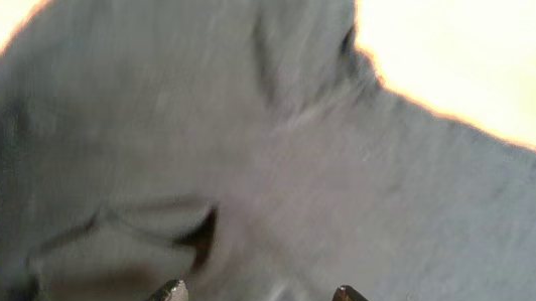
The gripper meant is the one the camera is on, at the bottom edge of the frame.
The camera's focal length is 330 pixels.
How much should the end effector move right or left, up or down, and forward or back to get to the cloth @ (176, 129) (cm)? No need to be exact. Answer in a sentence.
The fingertips will meet the cloth @ (176, 129) after a gripper-frame move of 4 cm left, 3 cm up and 7 cm forward.
